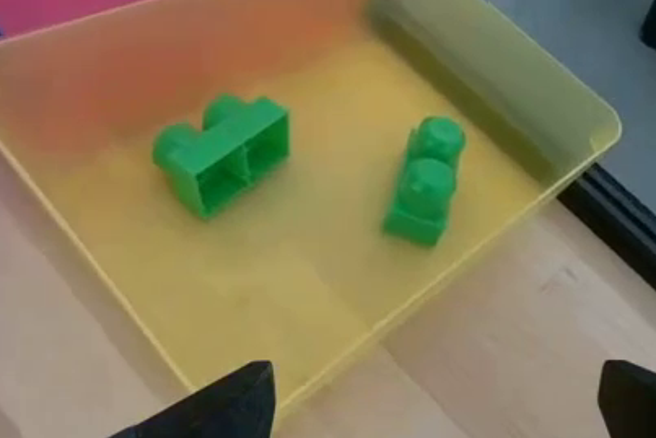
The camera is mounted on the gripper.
The yellow tray at pixel (x=57, y=61) is the target. How far do I shift sideways and vertically to align?
left 0.150 m, up 0.069 m

How far ahead of the fingertips is the yellow tray at pixel (x=57, y=61), measured along the gripper's pointing direction?
0.145 m

